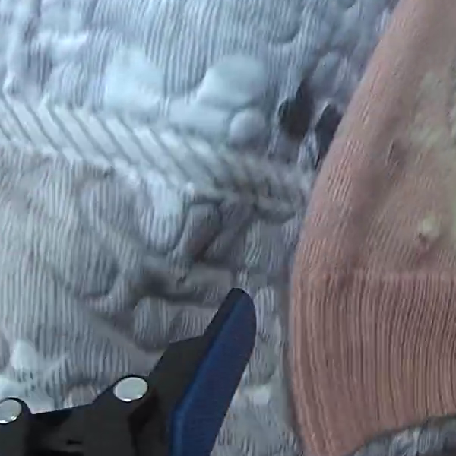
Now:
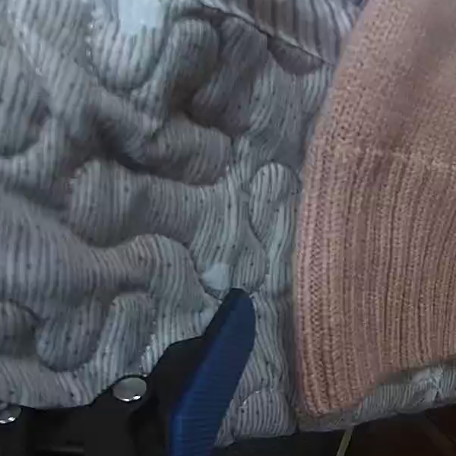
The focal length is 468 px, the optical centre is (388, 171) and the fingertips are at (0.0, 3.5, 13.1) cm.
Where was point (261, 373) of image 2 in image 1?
[279, 442]
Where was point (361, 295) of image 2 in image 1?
[342, 377]
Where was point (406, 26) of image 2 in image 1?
[350, 182]
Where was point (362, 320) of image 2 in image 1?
[345, 395]
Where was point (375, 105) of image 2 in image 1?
[333, 243]
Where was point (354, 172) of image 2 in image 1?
[324, 291]
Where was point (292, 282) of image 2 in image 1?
[290, 370]
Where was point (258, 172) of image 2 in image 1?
[257, 294]
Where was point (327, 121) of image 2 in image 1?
[301, 257]
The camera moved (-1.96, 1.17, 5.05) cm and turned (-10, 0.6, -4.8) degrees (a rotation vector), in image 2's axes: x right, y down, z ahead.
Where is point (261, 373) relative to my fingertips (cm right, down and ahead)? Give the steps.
Match in image 1: (279, 442)
Lens distortion: too large to triangulate
Estimated depth ~ 12.3 cm
Right of the camera ~ -3.7 cm
Down from the camera ~ 5.9 cm
Offset = (right, down, depth) - fingertips = (-3.7, 5.9, 12.3) - (0.0, 3.5, 13.1) = (-3.7, 2.4, -0.8) cm
If I closed now, would that point be between the fingertips? no
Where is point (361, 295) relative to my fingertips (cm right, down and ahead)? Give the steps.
Match in image 1: (342, 377)
Lens distortion: too large to triangulate
Estimated depth ~ 13.7 cm
Right of the camera = (x - centre x) * depth / focal length = (361 - 388) * 13.7 / 468 = -0.8 cm
Down from the camera = (y - centre y) * depth / focal length = (295 - 171) * 13.7 / 468 = 3.6 cm
Offset = (right, down, depth) - fingertips = (-0.8, 3.6, 13.7) - (0.0, 3.5, 13.1) = (-0.8, 0.1, 0.6) cm
If I closed now, would that point be between the fingertips? maybe
